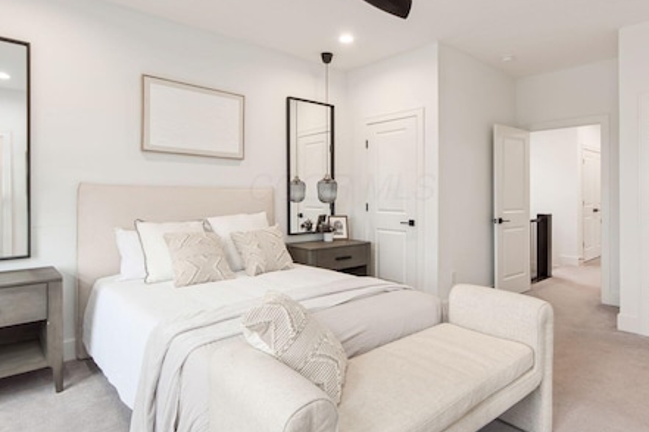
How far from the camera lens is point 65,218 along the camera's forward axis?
2.99 meters

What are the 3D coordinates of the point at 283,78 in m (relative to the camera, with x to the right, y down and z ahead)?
(-0.41, -1.39, 4.13)

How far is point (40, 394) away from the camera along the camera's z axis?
8.60ft

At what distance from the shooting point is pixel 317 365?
1539mm

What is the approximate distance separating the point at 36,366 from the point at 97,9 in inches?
95.9

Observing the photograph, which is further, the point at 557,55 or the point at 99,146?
the point at 557,55

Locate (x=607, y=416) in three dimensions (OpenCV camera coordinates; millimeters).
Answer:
(1518, 1069, 2268)

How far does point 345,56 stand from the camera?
13.8 feet

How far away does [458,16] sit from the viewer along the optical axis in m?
3.23

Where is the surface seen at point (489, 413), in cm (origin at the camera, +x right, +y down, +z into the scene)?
(68, 81, 176)

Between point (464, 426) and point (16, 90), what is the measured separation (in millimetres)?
3216

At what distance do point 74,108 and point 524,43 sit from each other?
12.6ft

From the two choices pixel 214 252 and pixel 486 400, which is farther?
pixel 214 252

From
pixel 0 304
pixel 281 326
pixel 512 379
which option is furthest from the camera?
pixel 0 304

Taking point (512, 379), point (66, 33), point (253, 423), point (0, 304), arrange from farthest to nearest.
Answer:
1. point (66, 33)
2. point (0, 304)
3. point (512, 379)
4. point (253, 423)

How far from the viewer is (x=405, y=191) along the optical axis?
164 inches

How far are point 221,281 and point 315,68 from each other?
2616 millimetres

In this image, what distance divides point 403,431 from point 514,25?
333cm

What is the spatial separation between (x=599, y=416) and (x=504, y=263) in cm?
239

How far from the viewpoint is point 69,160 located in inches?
118

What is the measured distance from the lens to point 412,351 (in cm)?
196

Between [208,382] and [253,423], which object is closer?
[253,423]

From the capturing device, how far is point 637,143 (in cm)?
335
